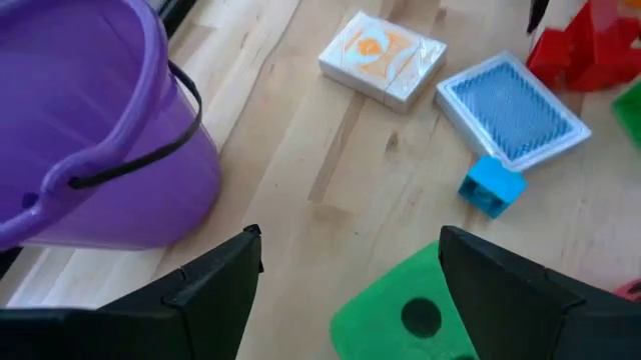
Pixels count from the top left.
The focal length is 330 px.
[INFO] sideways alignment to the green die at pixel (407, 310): 2.7 centimeters to the right
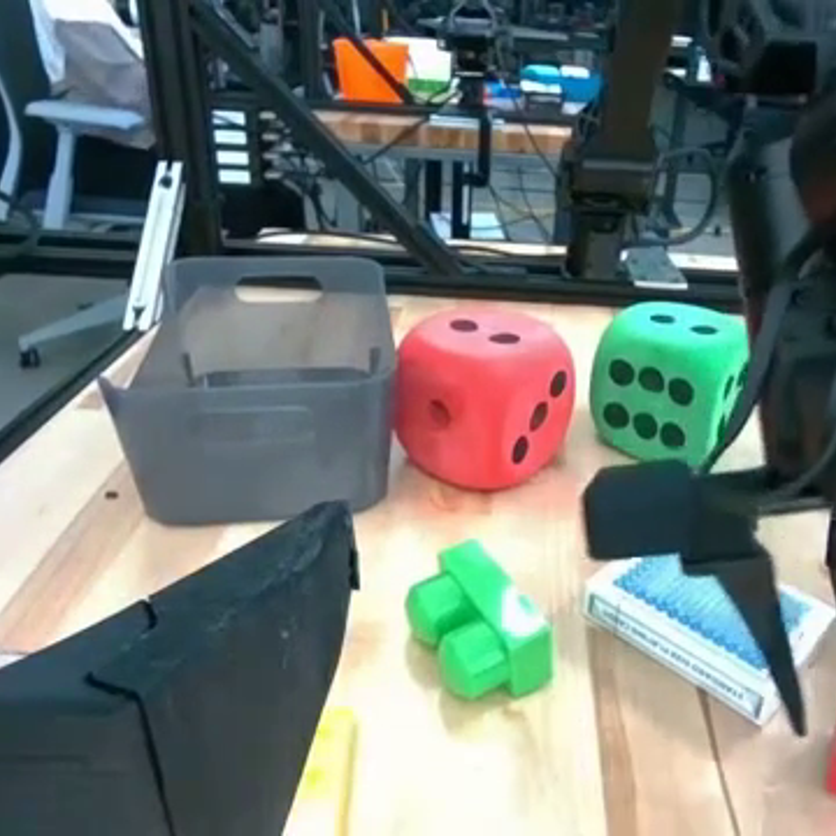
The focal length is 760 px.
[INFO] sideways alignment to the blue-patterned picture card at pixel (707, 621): 6.2 centimeters to the right
